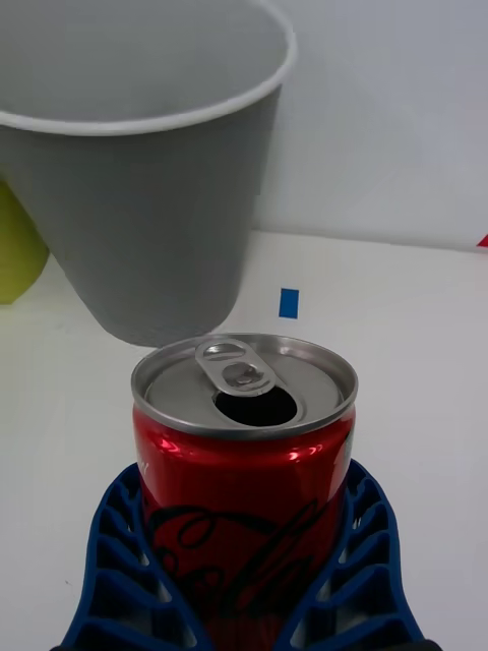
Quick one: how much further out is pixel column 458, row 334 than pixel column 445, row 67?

~8.9 centimeters

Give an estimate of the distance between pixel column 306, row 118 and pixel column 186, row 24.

~12.5 centimeters

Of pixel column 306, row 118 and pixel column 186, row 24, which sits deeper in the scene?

pixel column 306, row 118

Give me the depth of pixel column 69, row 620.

~25.8 centimeters

